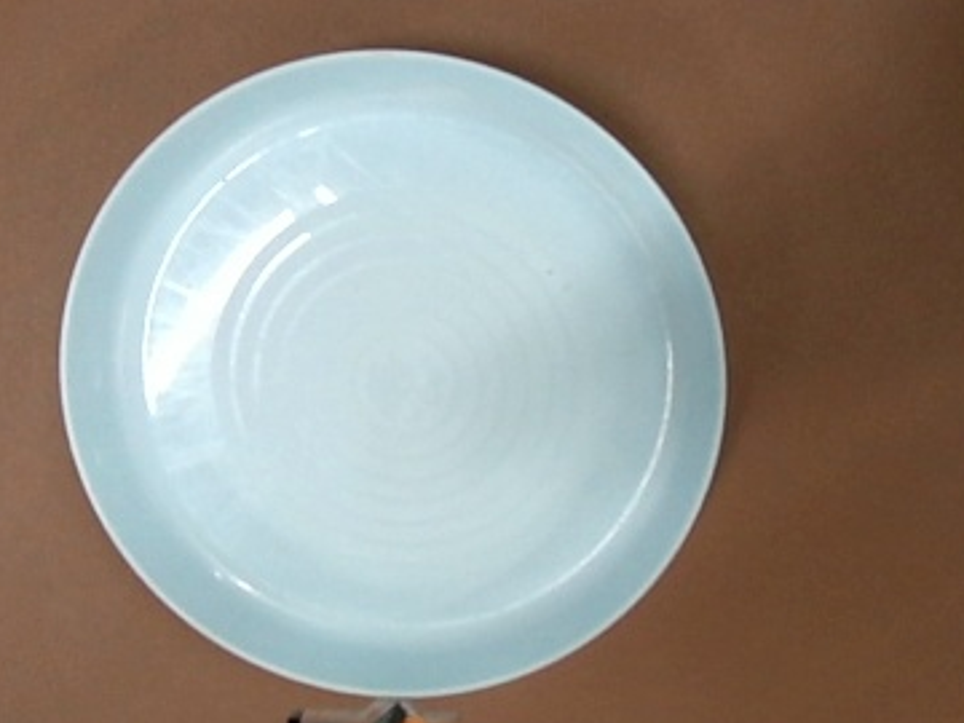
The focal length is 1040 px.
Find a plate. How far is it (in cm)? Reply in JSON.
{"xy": [392, 330], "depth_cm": 30.3}
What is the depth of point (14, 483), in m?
0.31
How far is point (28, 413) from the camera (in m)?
0.31
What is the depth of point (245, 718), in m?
0.34
